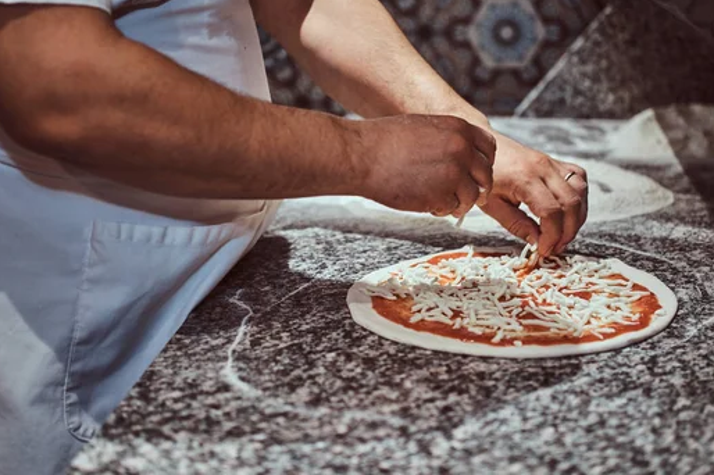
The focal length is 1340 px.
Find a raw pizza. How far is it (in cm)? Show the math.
Location: (511, 304)
Endpoints: (347, 302), (675, 307)
Span in pixels = sqrt((675 - 347)^2 + (307 - 302)^2) = 328 px
Physical span: about 30.5 cm
Depth = focal length * physical span / span in pixels = 1340 * 30.5 / 328 = 124.6 cm
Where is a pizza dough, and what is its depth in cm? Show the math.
Location: (503, 350)
Endpoints: (350, 311), (673, 317)
Span in pixels = sqrt((673 - 350)^2 + (317 - 311)^2) = 323 px
Physical span: about 29.0 cm
Depth = focal length * physical span / span in pixels = 1340 * 29.0 / 323 = 120.3 cm
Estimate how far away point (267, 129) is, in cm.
109.8
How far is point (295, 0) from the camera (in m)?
1.482
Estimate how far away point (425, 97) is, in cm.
142.8
